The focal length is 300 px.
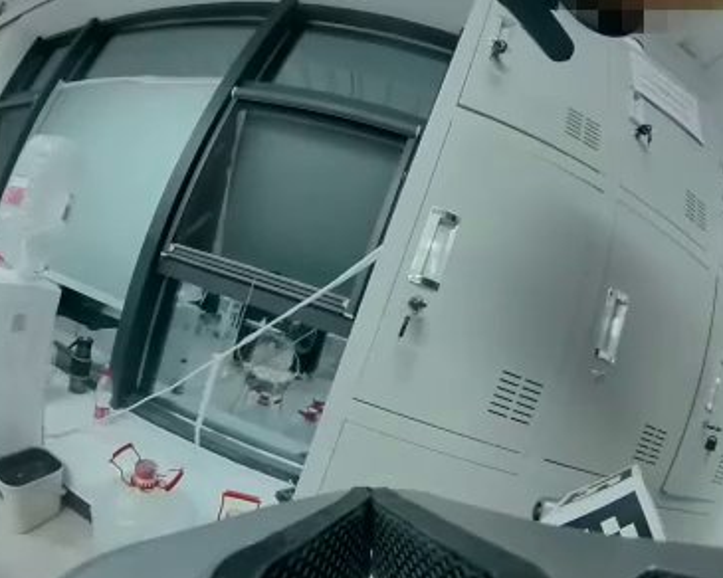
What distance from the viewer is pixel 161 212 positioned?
111.8cm

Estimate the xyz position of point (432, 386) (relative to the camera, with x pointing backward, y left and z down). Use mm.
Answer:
(-358, -91, 123)

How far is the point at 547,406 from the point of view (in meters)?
0.349

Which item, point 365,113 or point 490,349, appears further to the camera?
point 365,113

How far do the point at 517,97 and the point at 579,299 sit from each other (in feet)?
1.088

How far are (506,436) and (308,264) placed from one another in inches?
41.28

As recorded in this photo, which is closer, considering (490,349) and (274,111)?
(490,349)

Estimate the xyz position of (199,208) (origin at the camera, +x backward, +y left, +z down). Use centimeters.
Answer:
(-125.2, 72.0, -37.5)

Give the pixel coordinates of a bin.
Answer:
[26,483]

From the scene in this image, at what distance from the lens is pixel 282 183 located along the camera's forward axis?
51.26 inches

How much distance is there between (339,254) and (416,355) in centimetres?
92.3

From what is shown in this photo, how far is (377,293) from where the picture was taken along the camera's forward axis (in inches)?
14.86

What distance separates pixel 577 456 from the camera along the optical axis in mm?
335

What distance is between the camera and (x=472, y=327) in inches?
14.49

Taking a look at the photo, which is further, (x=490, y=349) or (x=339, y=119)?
(x=339, y=119)

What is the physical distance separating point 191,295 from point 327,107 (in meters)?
1.041

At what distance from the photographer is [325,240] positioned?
1258mm

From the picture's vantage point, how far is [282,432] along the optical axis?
1455 millimetres

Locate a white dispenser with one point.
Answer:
[0, 365]
